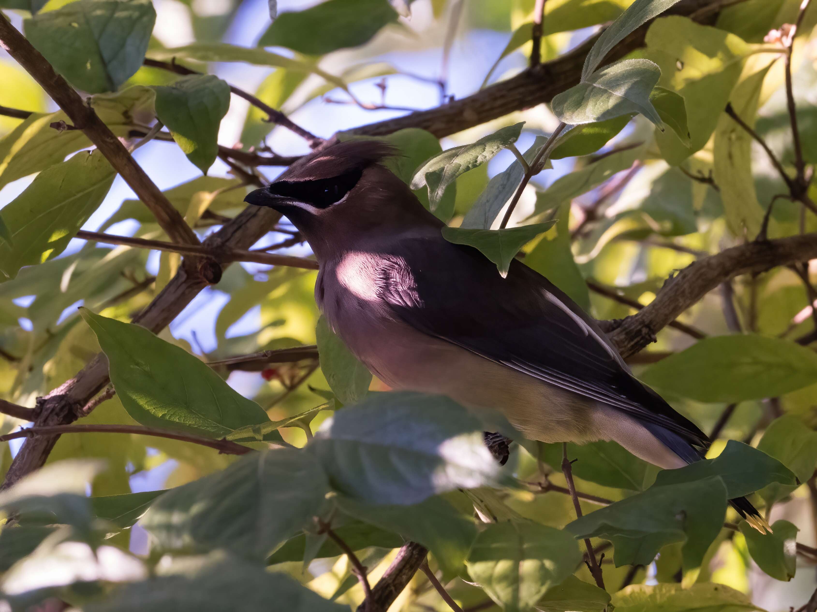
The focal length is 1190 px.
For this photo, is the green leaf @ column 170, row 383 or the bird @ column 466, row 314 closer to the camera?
The green leaf.
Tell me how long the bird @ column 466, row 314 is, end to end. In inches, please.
6 in.
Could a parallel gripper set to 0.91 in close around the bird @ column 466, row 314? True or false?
False.
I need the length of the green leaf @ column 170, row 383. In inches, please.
2 in.
